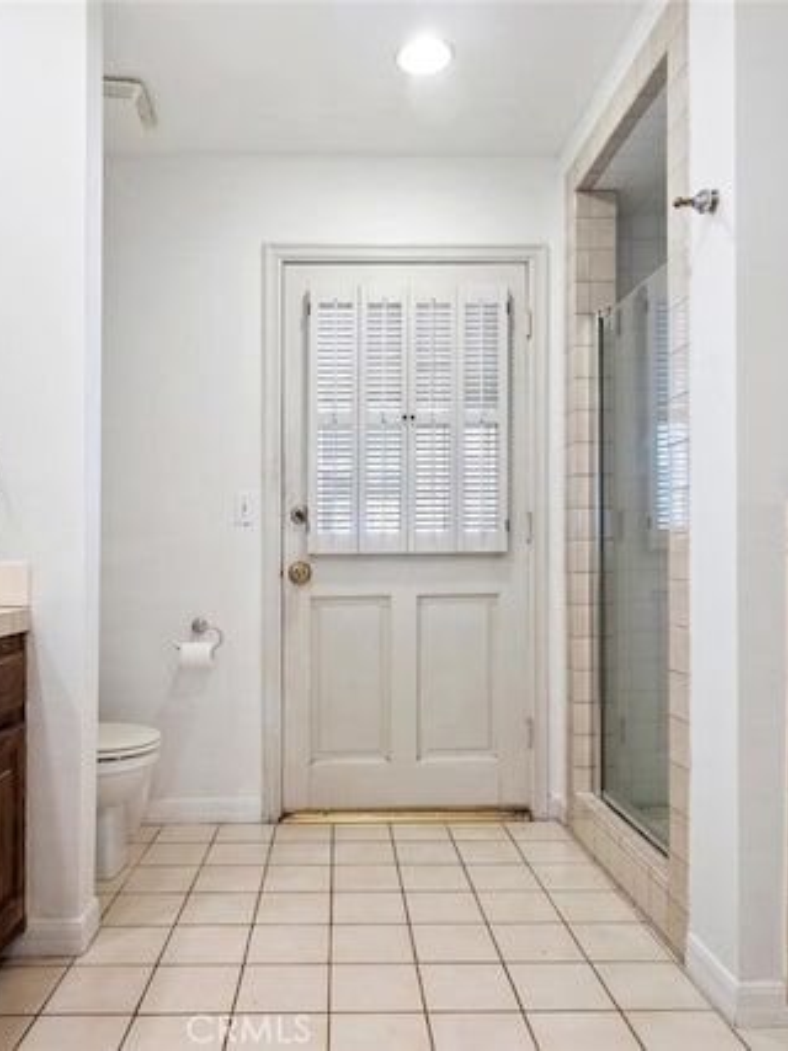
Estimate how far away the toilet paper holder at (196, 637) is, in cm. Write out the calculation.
Edges: (207, 619), (182, 657)
True span ≈ 15.8 cm
Span in the image = √((207 - 182)² + (657 - 619)²) = 45 px
Focal length ≈ 920 px
Distance = focal length × true span / span in the image = 920 × 15.8 / 45 = 323.0 cm
